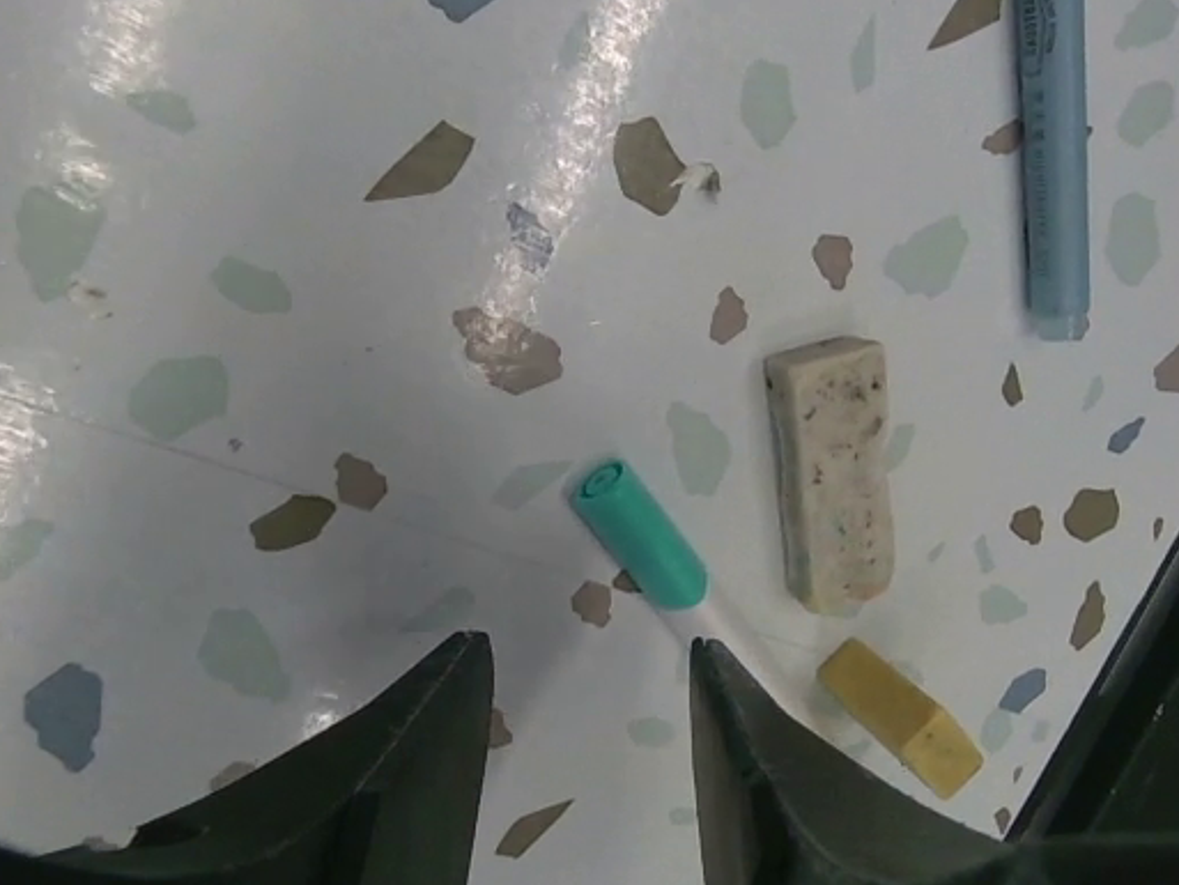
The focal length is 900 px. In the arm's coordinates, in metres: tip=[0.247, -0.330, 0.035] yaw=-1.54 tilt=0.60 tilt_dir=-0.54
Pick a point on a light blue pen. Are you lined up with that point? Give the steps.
Light blue pen: pixel (1049, 150)
Going straight down, the gripper lands at: (545, 586)
Gap right in the picture: about 0.103 m
Gap up in the picture: about 0.080 m
Picture right, in the arm's axes = (cos(yaw), sin(yaw)) = (cos(-1.54), sin(-1.54)) = (0.031, -1.000)
Picture up, in the arm's axes = (-sin(yaw), cos(yaw)) = (1.000, 0.031)
Move = gap right * picture right + gap up * picture up = 0.103 * (0.031, -1.000) + 0.080 * (1.000, 0.031) = (0.083, -0.101) m
Target = tip + move = (0.247, -0.330) + (0.083, -0.101) = (0.330, -0.431) m
Distance to move = sqrt(0.083^2 + (-0.101)^2) = 0.131 m
Lined up (within 0.02 m)? 0.131 >= 0.02, so no
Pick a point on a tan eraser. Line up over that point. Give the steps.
Tan eraser: pixel (885, 702)
Going straight down, the gripper lands at: (545, 586)
Gap right in the picture: about 0.067 m
Gap up in the picture: about -0.029 m
Picture right, in the arm's axes = (cos(yaw), sin(yaw)) = (cos(-1.54), sin(-1.54)) = (0.031, -1.000)
Picture up, in the arm's axes = (-sin(yaw), cos(yaw)) = (1.000, 0.031)
Move = gap right * picture right + gap up * picture up = 0.067 * (0.031, -1.000) + (-0.029) * (1.000, 0.031) = (-0.027, -0.068) m
Target = tip + move = (0.247, -0.330) + (-0.027, -0.068) = (0.220, -0.398) m
Distance to move = sqrt((-0.027)^2 + (-0.068)^2) = 0.073 m
Lined up before the move (within 0.02 m)? 0.073 >= 0.02, so no
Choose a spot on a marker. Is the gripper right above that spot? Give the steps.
Marker: pixel (614, 504)
Going straight down, the gripper lands at: (545, 586)
Gap right in the picture: about 0.012 m
Gap up in the picture: about 0.018 m
Picture right, in the arm's axes = (cos(yaw), sin(yaw)) = (cos(-1.54), sin(-1.54)) = (0.031, -1.000)
Picture up, in the arm's axes = (-sin(yaw), cos(yaw)) = (1.000, 0.031)
Move = gap right * picture right + gap up * picture up = 0.012 * (0.031, -1.000) + 0.018 * (1.000, 0.031) = (0.018, -0.011) m
Target = tip + move = (0.247, -0.330) + (0.018, -0.011) = (0.265, -0.341) m
Distance to move = sqrt(0.018^2 + (-0.011)^2) = 0.021 m
Lined up (within 0.02 m)? 0.021 >= 0.02, so no
